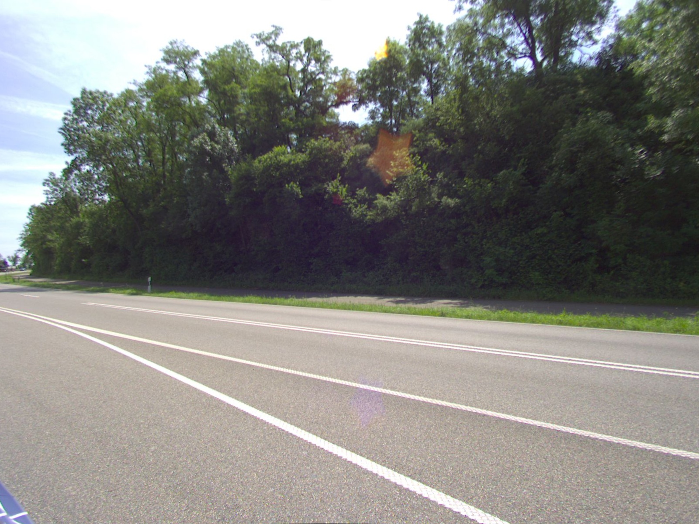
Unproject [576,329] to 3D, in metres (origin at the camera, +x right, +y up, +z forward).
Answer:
(5.32, -1.53, 10.50)

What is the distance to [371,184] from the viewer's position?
2718cm

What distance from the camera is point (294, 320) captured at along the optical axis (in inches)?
522

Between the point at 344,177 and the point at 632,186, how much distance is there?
16.3 metres

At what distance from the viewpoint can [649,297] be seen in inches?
635

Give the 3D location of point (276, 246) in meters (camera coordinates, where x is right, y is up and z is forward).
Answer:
(-4.78, 1.01, 28.08)

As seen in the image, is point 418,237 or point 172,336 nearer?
point 172,336

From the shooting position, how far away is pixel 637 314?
14.3m

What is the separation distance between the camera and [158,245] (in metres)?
39.6

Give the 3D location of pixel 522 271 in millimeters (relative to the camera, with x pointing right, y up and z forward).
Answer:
(7298, -388, 18840)

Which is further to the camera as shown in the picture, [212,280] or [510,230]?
[212,280]

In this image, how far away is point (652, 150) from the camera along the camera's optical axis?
65.8ft

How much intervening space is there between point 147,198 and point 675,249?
4374 centimetres

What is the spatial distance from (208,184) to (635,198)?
24.8 metres

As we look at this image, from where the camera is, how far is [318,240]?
2746 centimetres

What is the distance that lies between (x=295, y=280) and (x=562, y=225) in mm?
15630

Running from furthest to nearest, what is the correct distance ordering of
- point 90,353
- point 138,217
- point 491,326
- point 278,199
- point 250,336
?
point 138,217 > point 278,199 > point 491,326 > point 250,336 > point 90,353

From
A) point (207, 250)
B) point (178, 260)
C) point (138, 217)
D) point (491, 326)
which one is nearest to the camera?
point (491, 326)

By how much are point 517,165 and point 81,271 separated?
57622 millimetres

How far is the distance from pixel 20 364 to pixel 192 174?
27.9m

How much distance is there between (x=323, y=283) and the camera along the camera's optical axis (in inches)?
1021

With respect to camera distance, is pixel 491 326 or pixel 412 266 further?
pixel 412 266

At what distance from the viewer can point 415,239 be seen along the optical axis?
74.4 feet
